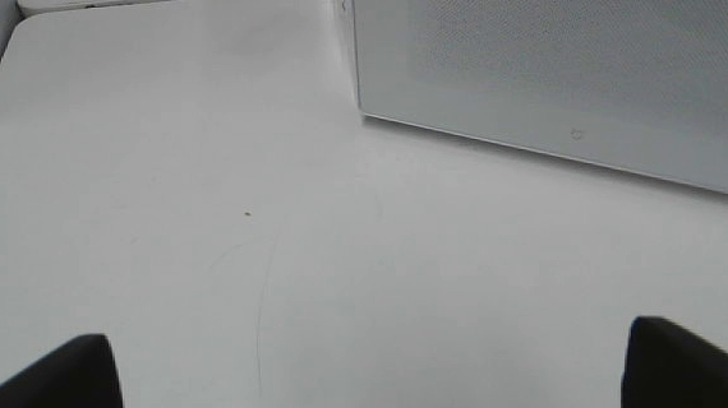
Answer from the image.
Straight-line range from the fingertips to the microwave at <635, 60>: 32.7 cm.
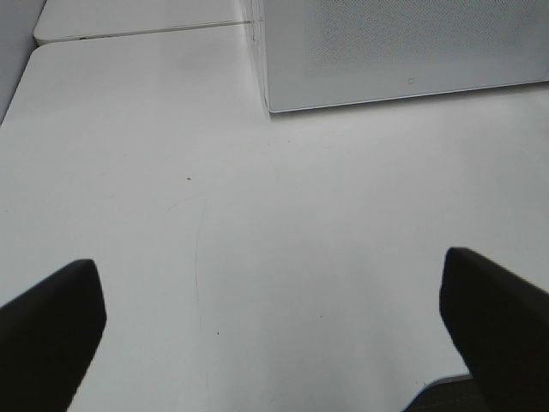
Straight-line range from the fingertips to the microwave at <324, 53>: 37.6 cm.
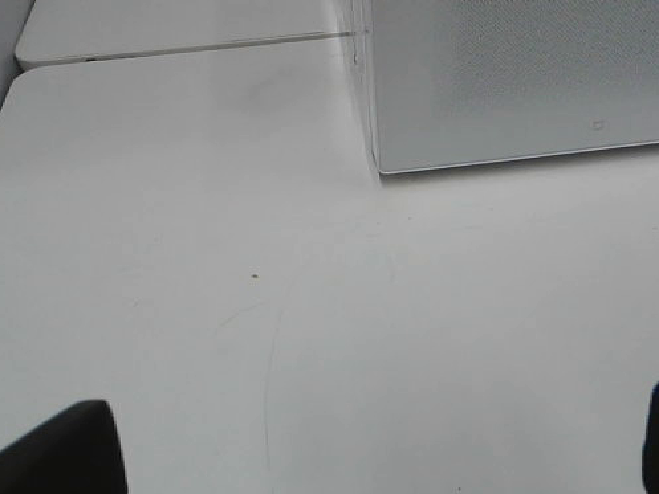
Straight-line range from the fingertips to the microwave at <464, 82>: 37.6 cm.
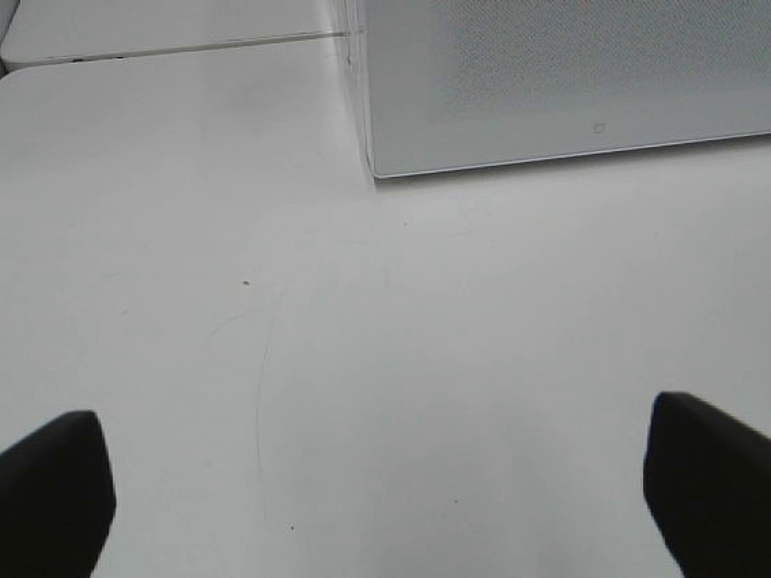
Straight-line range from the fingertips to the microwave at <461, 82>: 38.9 cm.
